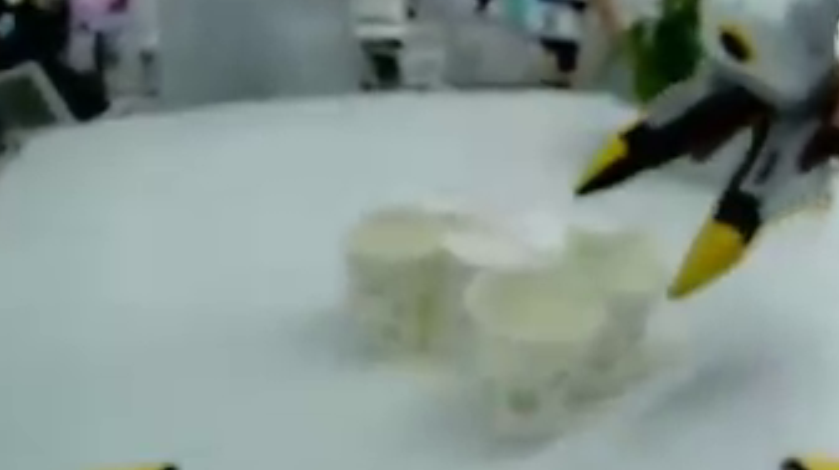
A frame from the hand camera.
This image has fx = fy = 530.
<question>What would you say the width of the white paper cup at [539, 322] is in cm? Digits only.</question>
<answer>5.8</answer>
<question>wondering how long the white paper cup at [539, 322] is
[cm] Digits only.</question>
<answer>9.6</answer>
<question>How far is the white paper cup at [539, 322] from where the picture was taken in cm? Digits only.</question>
<answer>27.1</answer>
